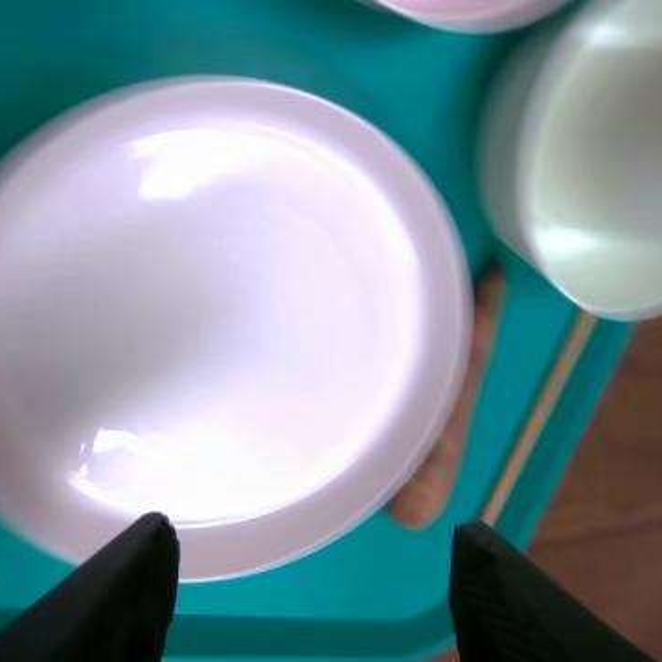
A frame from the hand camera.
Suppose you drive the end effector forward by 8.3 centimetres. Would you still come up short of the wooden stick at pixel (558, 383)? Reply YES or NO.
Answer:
YES
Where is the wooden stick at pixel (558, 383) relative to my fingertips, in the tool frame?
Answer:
The hand-frame displacement from the fingertips to the wooden stick at pixel (558, 383) is 4.7 inches to the right, 3.1 inches down and 7.2 inches forward.
